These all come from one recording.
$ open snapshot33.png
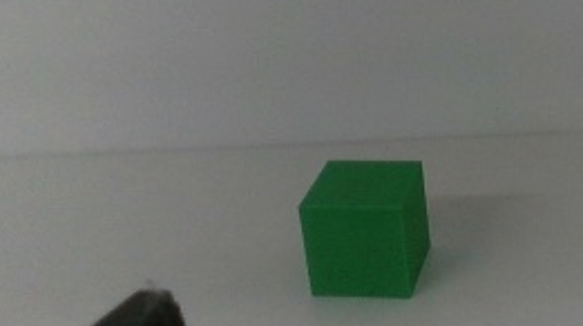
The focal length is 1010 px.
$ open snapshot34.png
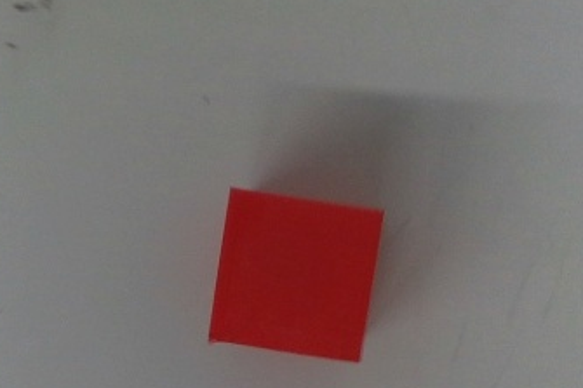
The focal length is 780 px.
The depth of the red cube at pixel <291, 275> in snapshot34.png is 25.2 cm.
